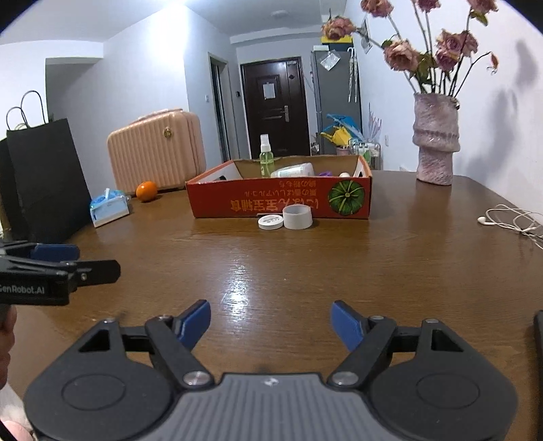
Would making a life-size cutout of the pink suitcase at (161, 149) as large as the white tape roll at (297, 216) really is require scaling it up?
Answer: No.
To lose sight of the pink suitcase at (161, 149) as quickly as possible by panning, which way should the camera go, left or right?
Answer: Right.
